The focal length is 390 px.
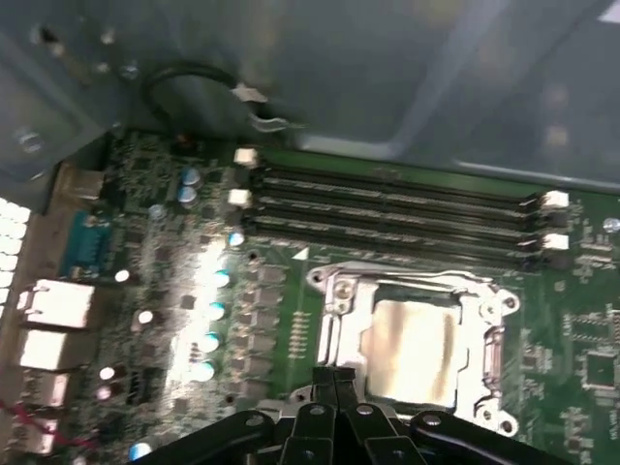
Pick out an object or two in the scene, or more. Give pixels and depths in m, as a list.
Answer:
- cpu cover (339, 291): 0.179 m
- seated cpu (412, 349): 0.172 m

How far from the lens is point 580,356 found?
18.1 cm

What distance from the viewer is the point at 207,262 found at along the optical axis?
0.606 ft

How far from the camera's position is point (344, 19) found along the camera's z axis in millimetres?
115

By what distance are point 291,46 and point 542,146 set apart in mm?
117

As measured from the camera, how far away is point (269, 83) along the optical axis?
151 mm

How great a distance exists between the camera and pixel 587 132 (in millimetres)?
150

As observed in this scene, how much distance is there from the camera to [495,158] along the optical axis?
18.1 cm

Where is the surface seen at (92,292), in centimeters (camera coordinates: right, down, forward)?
(-8.6, 2.2, 15.3)

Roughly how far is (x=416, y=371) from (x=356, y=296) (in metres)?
0.042

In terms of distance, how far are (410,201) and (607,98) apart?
8.6 centimetres

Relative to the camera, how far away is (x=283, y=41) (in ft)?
0.418

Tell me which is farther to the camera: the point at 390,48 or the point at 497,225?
the point at 497,225

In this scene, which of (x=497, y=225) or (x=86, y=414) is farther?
(x=497, y=225)

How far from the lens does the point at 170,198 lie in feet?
0.625

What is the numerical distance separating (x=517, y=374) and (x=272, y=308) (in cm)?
11.9

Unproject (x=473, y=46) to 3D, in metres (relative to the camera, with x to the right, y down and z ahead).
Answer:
(0.050, -0.057, 0.114)

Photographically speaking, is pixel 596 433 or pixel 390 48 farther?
pixel 596 433
